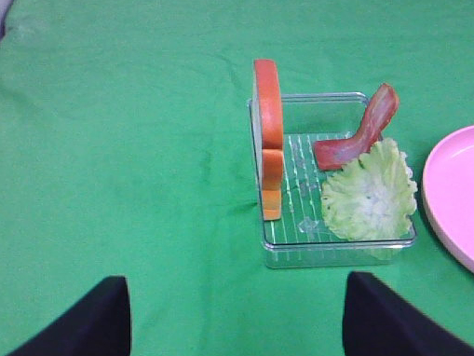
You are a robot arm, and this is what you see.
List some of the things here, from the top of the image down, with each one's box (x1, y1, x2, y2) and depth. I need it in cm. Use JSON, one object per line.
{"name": "clear plastic tray", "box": [249, 92, 416, 268], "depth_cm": 44.8}
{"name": "green lettuce leaf", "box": [321, 138, 417, 240], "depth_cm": 46.1}

